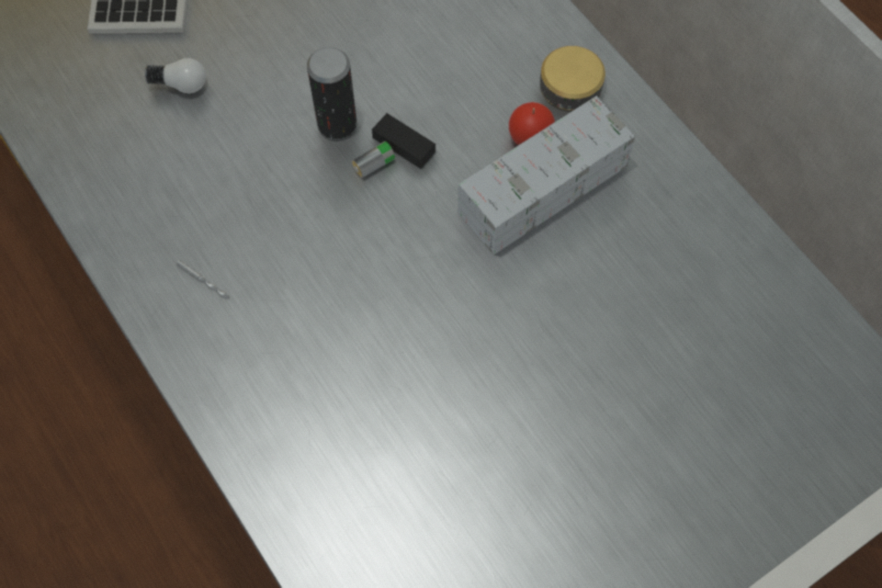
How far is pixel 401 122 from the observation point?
1.489 meters

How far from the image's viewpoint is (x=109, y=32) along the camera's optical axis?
1.575m

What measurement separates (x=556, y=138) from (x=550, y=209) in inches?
3.46

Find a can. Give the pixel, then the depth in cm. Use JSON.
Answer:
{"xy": [571, 77], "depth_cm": 150.4}

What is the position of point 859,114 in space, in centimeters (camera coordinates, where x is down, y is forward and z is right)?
(-23.1, 146.9, 53.7)

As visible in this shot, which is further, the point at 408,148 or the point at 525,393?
the point at 408,148

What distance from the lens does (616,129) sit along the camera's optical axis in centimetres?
142.5

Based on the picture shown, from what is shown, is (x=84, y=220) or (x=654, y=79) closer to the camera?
(x=84, y=220)

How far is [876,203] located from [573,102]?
1.418 ft

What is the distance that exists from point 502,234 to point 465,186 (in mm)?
74

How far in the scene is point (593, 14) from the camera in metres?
1.923

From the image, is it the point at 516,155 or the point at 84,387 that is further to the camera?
the point at 84,387

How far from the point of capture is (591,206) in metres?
1.461

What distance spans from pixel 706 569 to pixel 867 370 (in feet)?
1.045

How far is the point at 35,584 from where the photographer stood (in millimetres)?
2150

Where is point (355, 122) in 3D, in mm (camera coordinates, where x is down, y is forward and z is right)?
(-224, 1496, -112)

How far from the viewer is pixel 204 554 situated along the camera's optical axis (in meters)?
2.173

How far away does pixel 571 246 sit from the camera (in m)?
1.437

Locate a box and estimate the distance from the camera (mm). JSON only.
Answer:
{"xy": [544, 175], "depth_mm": 1397}
